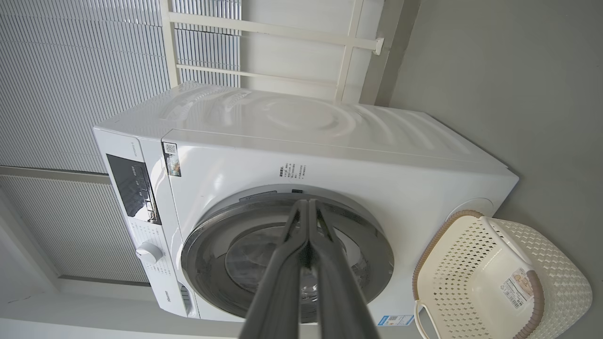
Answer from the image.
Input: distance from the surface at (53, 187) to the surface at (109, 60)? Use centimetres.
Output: roughly 100.4 centimeters
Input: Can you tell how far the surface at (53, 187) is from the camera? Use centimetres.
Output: roughly 144.3 centimeters
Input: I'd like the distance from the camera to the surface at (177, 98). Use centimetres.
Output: roughly 57.0 centimeters
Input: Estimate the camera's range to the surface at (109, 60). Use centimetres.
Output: roughly 109.9 centimeters
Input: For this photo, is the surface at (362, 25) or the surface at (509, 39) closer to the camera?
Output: the surface at (509, 39)
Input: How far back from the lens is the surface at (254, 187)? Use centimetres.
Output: roughly 43.9 centimeters
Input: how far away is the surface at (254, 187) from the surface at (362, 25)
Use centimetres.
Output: roughly 106.0 centimeters
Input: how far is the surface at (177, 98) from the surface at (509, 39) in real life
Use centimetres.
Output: roughly 78.9 centimeters
